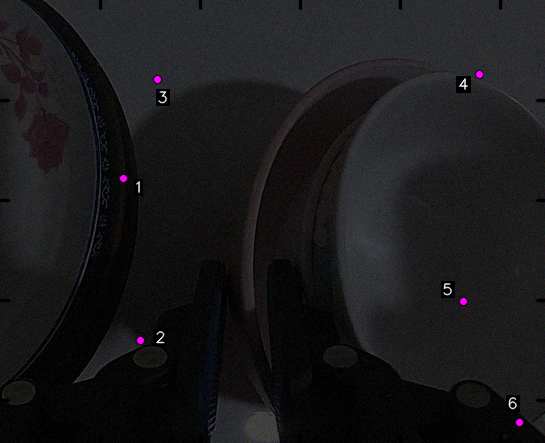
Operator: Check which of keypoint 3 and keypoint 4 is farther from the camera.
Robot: Of keypoint 3 and keypoint 4, the one farther from the camera is keypoint 4.
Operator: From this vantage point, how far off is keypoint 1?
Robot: The camera depth at keypoint 1 is 15 cm.
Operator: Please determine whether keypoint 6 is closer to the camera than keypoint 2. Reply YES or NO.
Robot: YES
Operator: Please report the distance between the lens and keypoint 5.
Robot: The estimated depth of keypoint 5 from the camera is 17 cm.
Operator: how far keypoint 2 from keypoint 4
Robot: A string stretched from keypoint 2 to keypoint 4 would measure 30 cm.
